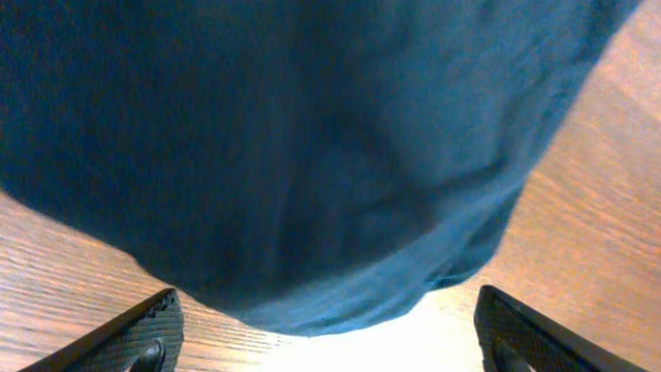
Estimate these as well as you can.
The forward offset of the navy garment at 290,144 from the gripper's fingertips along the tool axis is 9 cm.
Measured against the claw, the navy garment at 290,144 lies left.
